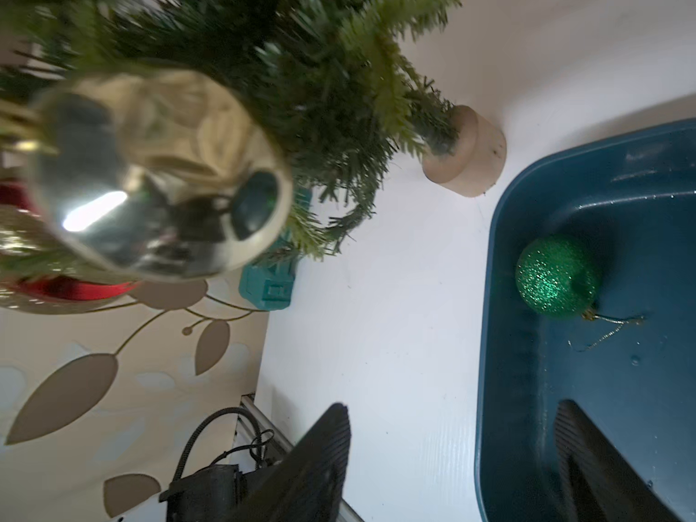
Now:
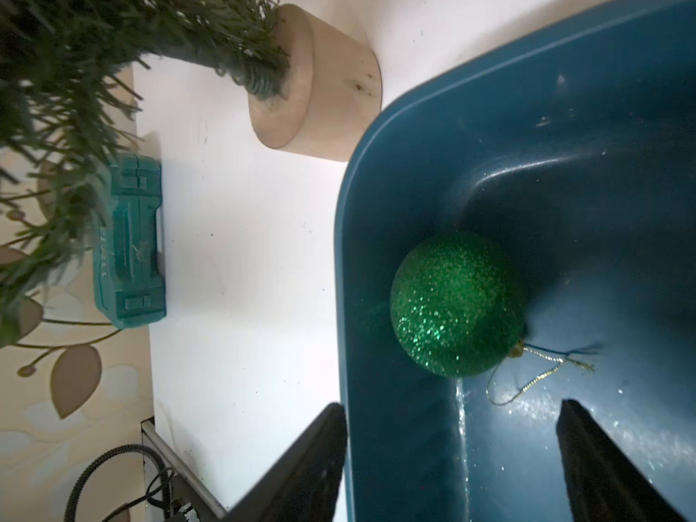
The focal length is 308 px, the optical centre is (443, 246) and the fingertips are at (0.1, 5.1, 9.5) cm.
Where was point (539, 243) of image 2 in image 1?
[610, 248]
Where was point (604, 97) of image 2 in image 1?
[652, 166]
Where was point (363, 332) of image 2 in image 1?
[498, 284]
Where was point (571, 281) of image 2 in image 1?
[629, 272]
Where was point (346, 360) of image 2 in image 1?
[489, 295]
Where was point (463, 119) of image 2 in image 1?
[573, 173]
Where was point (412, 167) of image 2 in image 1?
[536, 196]
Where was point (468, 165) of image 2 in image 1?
[567, 200]
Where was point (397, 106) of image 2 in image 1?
[538, 163]
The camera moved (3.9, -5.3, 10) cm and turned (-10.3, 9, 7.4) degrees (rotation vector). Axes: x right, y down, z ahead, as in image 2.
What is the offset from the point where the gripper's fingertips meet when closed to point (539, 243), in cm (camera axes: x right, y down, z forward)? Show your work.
In image 1: (610, 248)
Lens distortion: small
With the camera's turn undone = (610, 248) rotated by (10.3, -9, -7.4) degrees = (550, 176)
Disparity in y = 176 - 243 = -67 px
Pixels from centre = 176 - 246 = -70 px
Depth = (focal length × move down - pixels from centre × move ahead) / disparity = (308 × (-5.3) - (-70) × 10) / (-67) = (-1632.4 - (-700)) / (-67) = -932.4 / (-67) = 13.9 cm
Right of the camera = (x - centre x) × depth / focal length = (539 - 443) × 13.9 / 308 = 4.3 cm
Down from the camera = (y - centre y) × depth / focal length = (243 - 246) × 13.9 / 308 = -0.1 cm
From the fingertips = (right, down, depth) - fingertips = (4.3, -0.1, 13.9) - (0.1, 5.1, 9.5) = (4.2, -5.2, 4.4) cm
Between the fingers? no
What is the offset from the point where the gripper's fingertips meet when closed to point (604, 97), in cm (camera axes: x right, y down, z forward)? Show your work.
In image 1: (652, 166)
Lens distortion: small
With the camera's turn undone = (652, 166) rotated by (10.3, -9, -7.4) degrees = (584, 90)
Disparity in x = 584 - 604 = -20 px
Pixels from centre = 584 - 443 = 141 px
Depth = (focal length × move right - pixels from centre × move ahead) / disparity = (308 × 3.9 - 141 × 10) / (-20) = (1201.2 - 1410) / (-20) = -208.8 / (-20) = 10.4 cm
Right of the camera ≈ 5.4 cm
Down from the camera ≈ -4.7 cm
From the fingertips = (right, down, depth) - fingertips = (5.4, -4.7, 10.4) - (0.1, 5.1, 9.5) = (5.3, -9.8, 0.9) cm
Between the fingers? no
